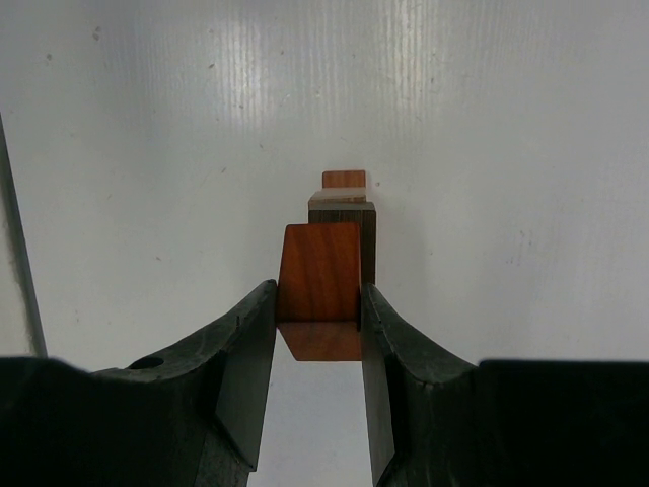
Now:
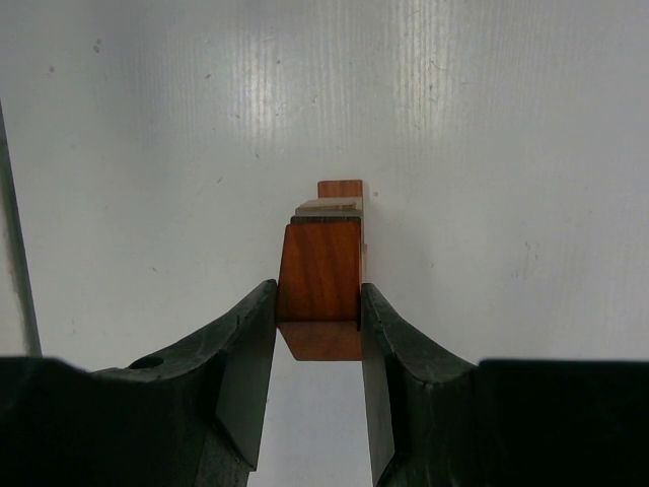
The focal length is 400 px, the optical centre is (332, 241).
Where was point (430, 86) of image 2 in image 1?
[431, 79]
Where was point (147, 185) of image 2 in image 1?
[150, 175]
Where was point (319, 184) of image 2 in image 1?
[324, 174]
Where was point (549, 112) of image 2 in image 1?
[545, 105]
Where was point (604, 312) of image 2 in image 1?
[592, 296]
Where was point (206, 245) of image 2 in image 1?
[210, 234]
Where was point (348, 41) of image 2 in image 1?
[352, 32]
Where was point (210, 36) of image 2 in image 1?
[213, 25]
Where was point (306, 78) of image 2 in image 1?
[310, 69]
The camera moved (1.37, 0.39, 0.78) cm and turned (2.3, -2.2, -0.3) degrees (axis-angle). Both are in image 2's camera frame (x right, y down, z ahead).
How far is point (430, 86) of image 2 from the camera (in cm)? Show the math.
Match in image 1: (431, 79)
Lens distortion: small
Corrected for the turn = (431, 79) rotated by (-2.3, 2.2, 0.3) degrees = (447, 96)
Disparity in x = 447 - 430 = 17 px
Pixels from centre = 447 - 332 = 115 px
Depth = (focal length × move right - pixels from centre × move ahead) / disparity = (400 × 1.37 - 115 × 0.78) / 17 = (548 - 89.7) / 17 = 458.3 / 17 = 27.0 cm
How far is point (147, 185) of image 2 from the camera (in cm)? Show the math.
Match in image 1: (150, 175)
Lens distortion: small
Corrected for the turn = (150, 175) rotated by (-2.3, 2.2, 0.3) degrees = (170, 191)
Disparity in x = 170 - 147 = 23 px
Pixels from centre = 170 - 332 = -162 px
Depth = (focal length × move right - pixels from centre × move ahead) / disparity = (400 × 1.37 - (-162) × 0.78) / 23 = (548 - (-126.36)) / 23 = 674.36 / 23 = 29.3 cm
